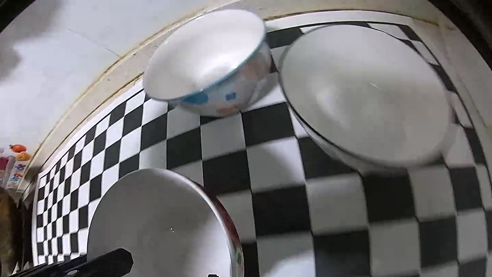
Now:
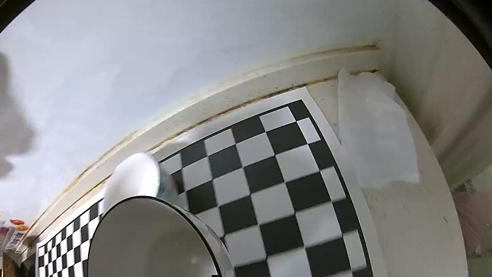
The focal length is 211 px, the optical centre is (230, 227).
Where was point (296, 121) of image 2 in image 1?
[409, 39]
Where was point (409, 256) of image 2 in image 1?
out of view
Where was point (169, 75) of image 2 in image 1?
out of view
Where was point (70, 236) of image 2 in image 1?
[79, 152]
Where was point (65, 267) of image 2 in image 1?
[67, 193]
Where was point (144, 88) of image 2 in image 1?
out of view
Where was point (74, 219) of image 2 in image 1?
[87, 131]
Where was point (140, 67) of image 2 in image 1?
out of view
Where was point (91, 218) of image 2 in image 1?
[112, 122]
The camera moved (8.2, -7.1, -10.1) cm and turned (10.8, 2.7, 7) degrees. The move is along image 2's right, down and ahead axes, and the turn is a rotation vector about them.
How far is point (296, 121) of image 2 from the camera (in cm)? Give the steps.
Same point in image 1: (409, 39)
Lens distortion: too large to triangulate
Depth ≈ 23.7 cm
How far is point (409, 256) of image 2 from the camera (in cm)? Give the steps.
Same point in image 1: out of view, so can't triangulate
Depth ≈ 16.5 cm
